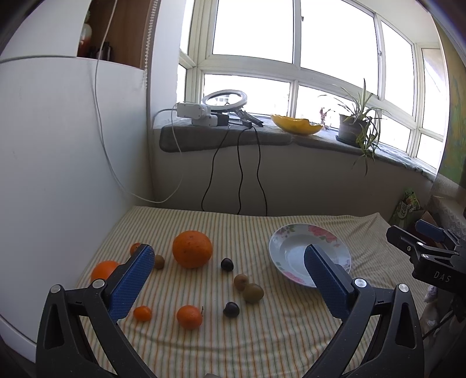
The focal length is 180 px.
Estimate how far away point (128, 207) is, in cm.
44.5
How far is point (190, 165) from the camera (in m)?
0.557
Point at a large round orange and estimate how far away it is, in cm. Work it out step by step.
Pixel: (191, 248)
Edges: (172, 249), (212, 249)
Size in the image = 212 - 172 = 40 px
Real size ≈ 6.9 cm
Depth = focal length · real size / size in the image = 180 · 6.9 / 40 = 31.1 cm
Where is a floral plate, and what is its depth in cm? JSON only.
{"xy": [288, 242], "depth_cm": 35.6}
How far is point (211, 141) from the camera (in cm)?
52.7
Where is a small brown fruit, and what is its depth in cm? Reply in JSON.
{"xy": [241, 280], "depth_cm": 26.4}
